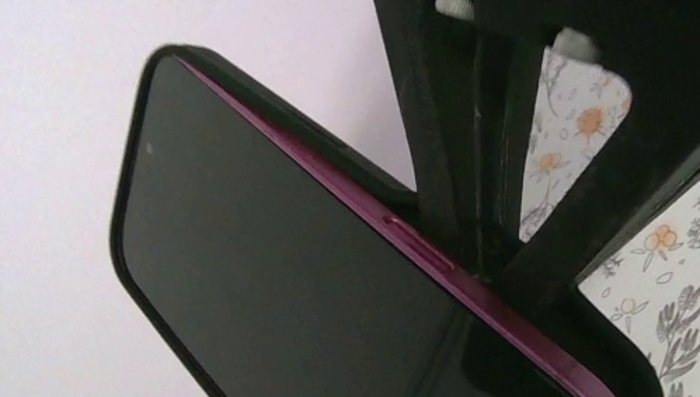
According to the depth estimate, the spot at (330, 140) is 135 mm from the camera.
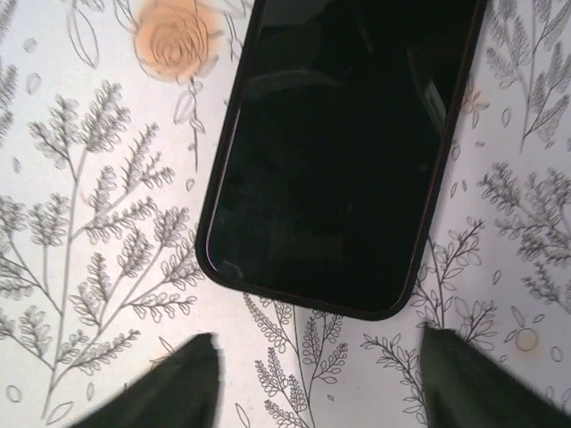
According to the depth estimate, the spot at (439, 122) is 136 mm from the camera.
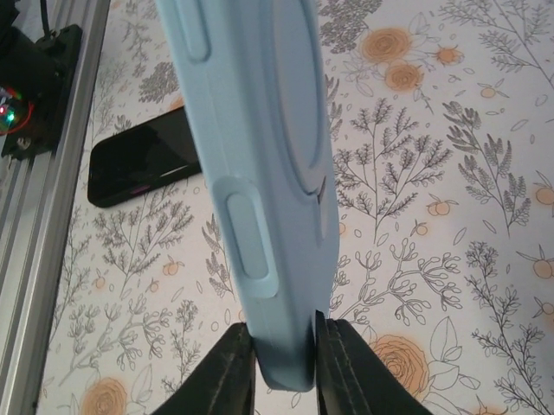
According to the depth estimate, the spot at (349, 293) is 241 mm from the camera.
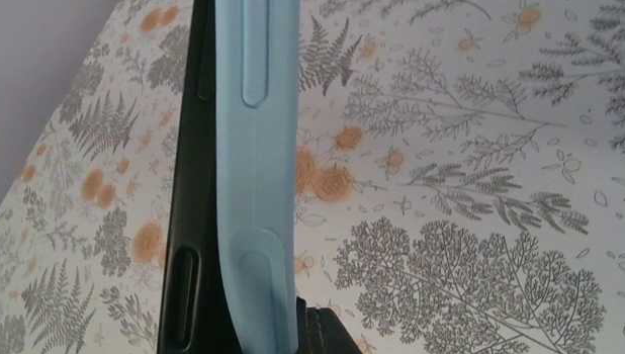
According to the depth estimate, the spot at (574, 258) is 246 mm from the camera.
